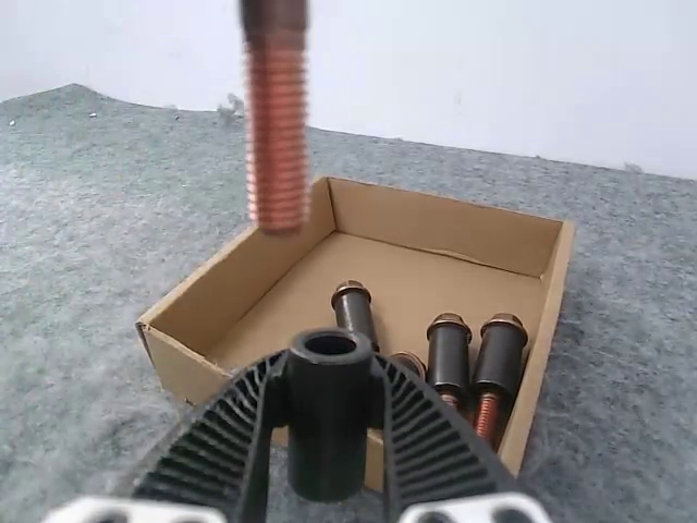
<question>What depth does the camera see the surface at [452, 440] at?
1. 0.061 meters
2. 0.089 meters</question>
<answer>2</answer>
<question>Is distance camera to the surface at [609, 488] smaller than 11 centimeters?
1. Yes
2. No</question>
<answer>2</answer>
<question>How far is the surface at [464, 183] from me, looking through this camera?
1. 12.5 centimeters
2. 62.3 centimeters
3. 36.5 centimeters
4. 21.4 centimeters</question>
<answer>3</answer>
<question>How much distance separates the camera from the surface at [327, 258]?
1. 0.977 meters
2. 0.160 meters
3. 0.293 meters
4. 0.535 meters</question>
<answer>3</answer>
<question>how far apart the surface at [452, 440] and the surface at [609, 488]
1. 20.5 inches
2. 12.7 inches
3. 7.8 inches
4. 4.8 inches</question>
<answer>4</answer>
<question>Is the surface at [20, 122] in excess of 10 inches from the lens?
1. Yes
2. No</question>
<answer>1</answer>
